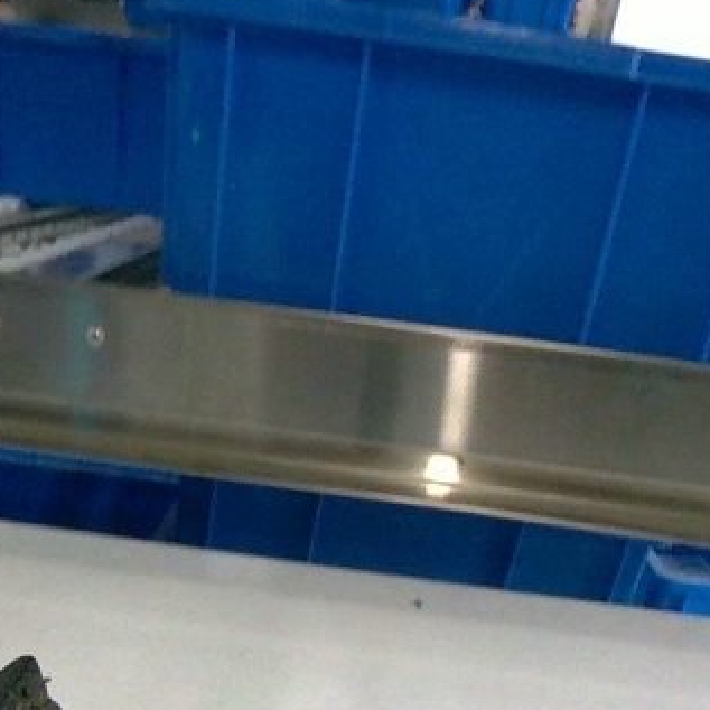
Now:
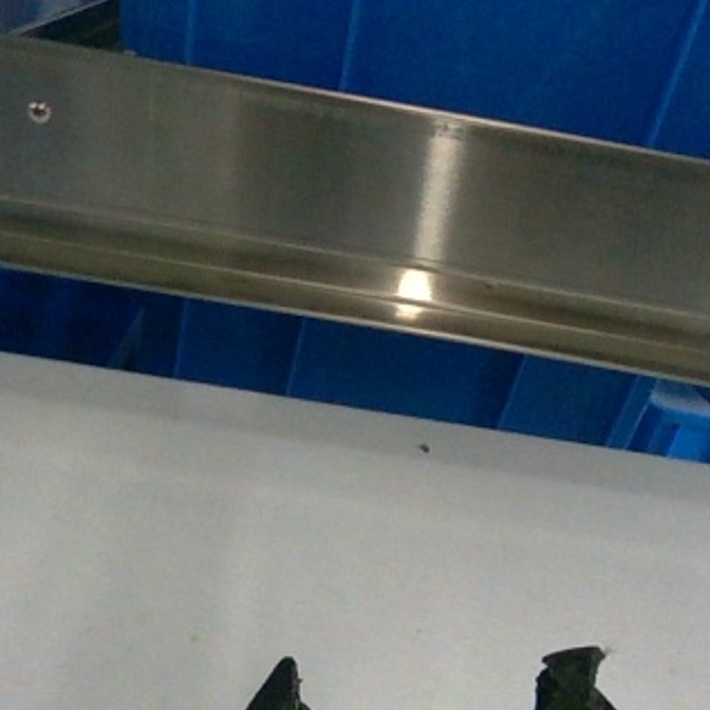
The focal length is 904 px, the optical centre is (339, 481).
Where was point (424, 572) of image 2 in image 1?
[416, 707]
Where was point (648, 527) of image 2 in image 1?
[622, 668]
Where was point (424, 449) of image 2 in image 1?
[418, 604]
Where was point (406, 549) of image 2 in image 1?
[401, 688]
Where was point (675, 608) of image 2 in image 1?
out of view
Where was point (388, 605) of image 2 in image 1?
out of view
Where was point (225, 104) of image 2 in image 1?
[239, 325]
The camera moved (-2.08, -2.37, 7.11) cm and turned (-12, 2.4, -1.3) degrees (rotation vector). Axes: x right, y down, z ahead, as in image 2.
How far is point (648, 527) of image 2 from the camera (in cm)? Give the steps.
Same point in image 1: (622, 668)
Lens distortion: small
Corrected for the turn = (622, 668) rotated by (12, -2.4, 1.3) degrees = (573, 481)
Shift in x = 573 - 648 = -75 px
Pixels from centre = 573 - 339 = 234 px
Depth = (focal length × move right - pixels from centre × move ahead) / shift = (904 × (-2.08) - 234 × 7.11) / (-75) = (-1880.32 - 1663.74) / (-75) = -3544.06 / (-75) = 47.3 cm
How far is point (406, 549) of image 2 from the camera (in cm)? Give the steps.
Same point in image 1: (401, 688)
Lens distortion: small
Corrected for the turn = (401, 688) rotated by (12, -2.4, 1.3) degrees = (359, 496)
Shift in y = 496 - 549 = -53 px
Pixels from centre = 496 - 481 = 15 px
Depth = (focal length × move down - pixels from centre × move ahead) / shift = (904 × (-2.37) - 15 × 7.11) / (-53) = (-2142.48 - 106.65) / (-53) = -2249.13 / (-53) = 42.4 cm
